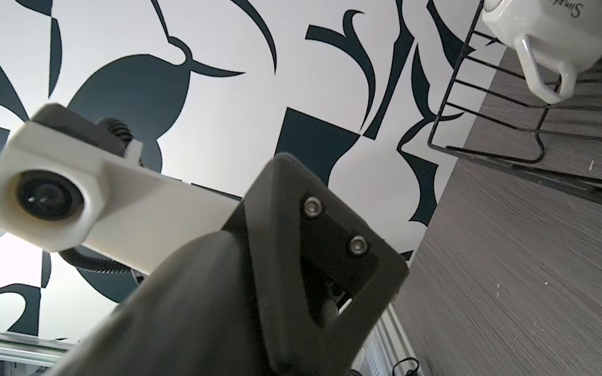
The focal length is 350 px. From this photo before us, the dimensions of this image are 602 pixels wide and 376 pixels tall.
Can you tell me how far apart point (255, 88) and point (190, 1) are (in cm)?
13.1

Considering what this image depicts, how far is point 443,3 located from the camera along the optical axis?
555 millimetres

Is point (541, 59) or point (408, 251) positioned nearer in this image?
point (541, 59)

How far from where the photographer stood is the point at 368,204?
2.088 feet

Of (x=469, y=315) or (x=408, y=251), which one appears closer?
(x=469, y=315)

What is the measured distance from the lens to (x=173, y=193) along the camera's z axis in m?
0.150

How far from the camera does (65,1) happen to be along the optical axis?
1.812 feet

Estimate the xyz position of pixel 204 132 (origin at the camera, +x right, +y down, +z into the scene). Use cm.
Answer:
(-14.8, -7.6, 59.9)

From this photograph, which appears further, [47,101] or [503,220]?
[47,101]

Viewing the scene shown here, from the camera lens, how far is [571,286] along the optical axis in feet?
0.987

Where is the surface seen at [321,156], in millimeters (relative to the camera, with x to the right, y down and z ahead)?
(39, -46, 612)

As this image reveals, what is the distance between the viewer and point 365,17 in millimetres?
557

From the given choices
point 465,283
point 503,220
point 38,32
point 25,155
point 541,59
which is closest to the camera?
point 25,155

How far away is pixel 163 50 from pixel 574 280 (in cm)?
58.9

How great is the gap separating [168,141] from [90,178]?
1.603 feet

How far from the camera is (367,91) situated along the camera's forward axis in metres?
0.584

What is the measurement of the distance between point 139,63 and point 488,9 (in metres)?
0.470

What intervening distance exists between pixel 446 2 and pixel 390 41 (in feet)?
0.326

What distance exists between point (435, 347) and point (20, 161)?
0.500 metres

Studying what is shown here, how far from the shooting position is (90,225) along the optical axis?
0.142 m

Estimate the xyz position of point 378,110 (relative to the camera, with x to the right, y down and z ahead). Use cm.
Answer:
(13.0, -11.6, 59.2)

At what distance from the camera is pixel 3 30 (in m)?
0.560

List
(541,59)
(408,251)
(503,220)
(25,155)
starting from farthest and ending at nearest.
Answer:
(408,251) > (503,220) > (541,59) > (25,155)
